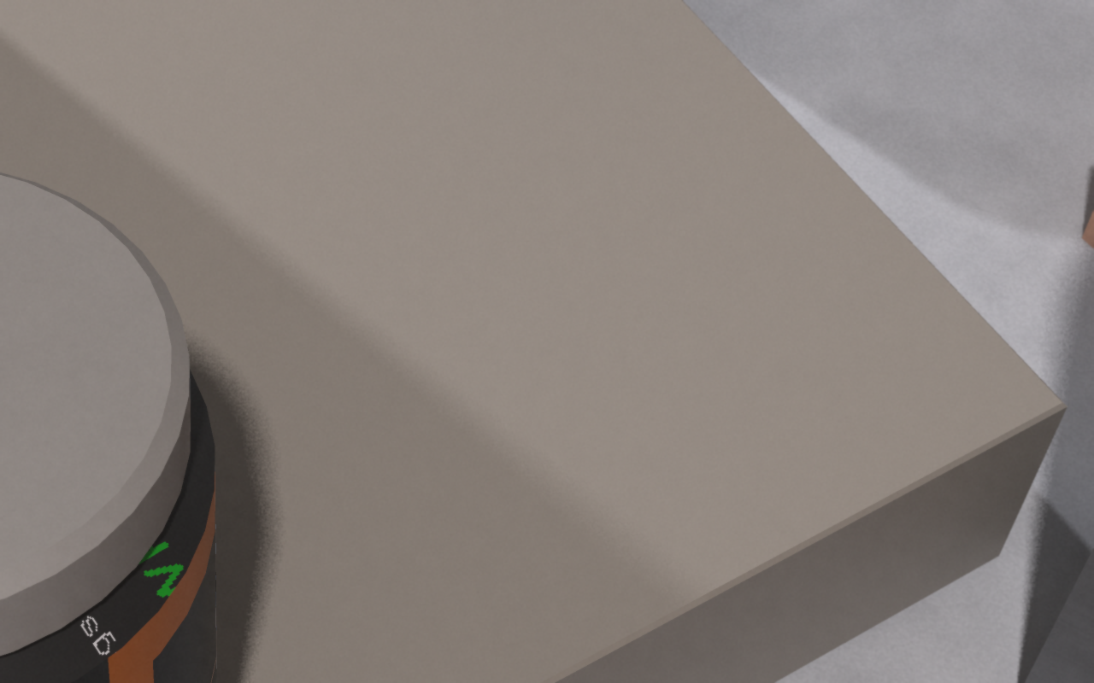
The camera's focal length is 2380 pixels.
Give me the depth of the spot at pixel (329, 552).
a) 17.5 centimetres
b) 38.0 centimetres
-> b
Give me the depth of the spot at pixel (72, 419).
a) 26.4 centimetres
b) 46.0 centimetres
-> a
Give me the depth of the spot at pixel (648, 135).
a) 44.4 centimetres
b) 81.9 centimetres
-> a
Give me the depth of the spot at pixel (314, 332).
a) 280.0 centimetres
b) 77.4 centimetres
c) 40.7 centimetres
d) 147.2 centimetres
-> c
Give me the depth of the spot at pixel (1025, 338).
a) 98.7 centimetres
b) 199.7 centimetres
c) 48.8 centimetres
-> c
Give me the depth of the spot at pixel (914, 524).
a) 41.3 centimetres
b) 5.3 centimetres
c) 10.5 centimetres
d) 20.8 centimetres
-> a
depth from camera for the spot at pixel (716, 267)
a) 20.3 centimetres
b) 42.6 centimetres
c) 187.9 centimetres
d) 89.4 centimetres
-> b
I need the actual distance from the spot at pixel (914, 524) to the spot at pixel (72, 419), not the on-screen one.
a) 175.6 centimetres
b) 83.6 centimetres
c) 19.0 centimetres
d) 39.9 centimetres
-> c
